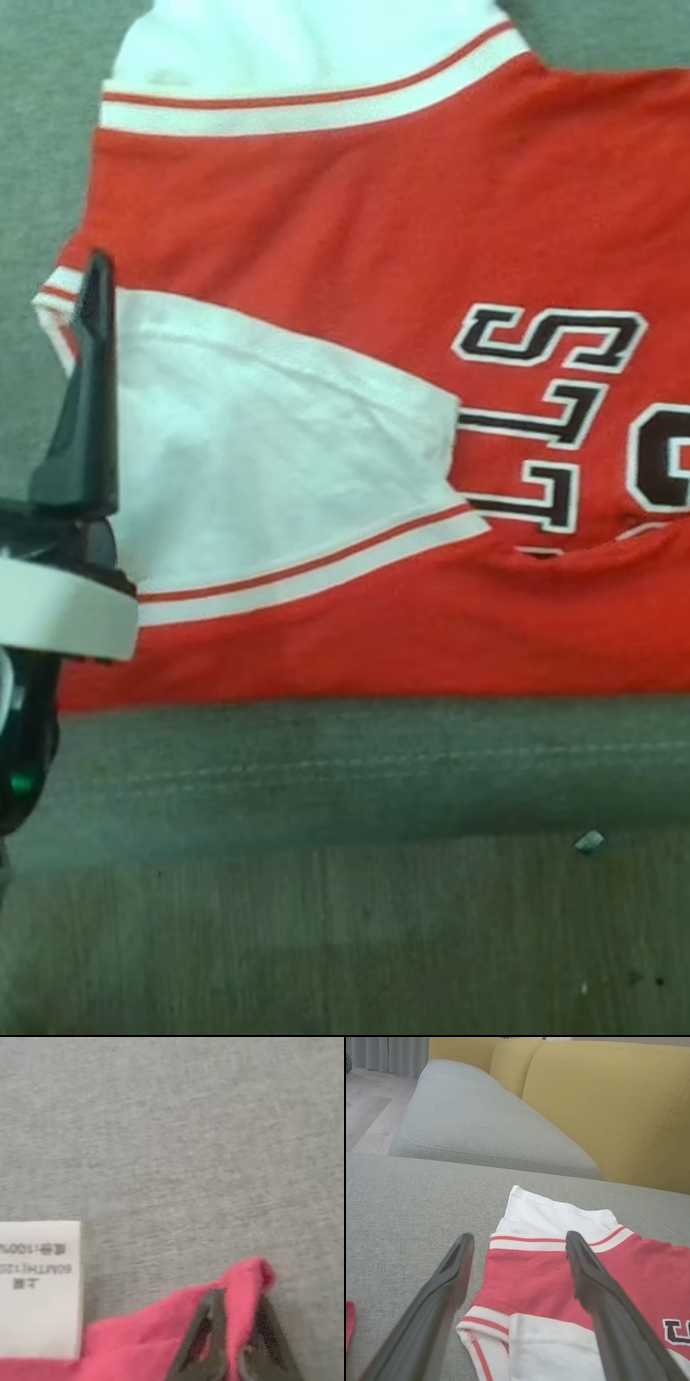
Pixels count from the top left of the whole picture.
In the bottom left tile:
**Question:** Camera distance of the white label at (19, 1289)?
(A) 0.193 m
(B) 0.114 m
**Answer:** (B) 0.114 m

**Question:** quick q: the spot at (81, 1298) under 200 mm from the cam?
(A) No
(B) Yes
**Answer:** (B) Yes

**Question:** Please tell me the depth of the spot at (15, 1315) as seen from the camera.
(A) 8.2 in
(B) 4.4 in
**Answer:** (B) 4.4 in

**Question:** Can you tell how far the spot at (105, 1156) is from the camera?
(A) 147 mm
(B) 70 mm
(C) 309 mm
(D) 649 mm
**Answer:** (A) 147 mm

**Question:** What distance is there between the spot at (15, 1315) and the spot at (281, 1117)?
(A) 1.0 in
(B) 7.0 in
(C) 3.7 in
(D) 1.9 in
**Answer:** (C) 3.7 in

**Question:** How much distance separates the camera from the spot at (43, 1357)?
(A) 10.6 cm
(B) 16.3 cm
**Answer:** (A) 10.6 cm

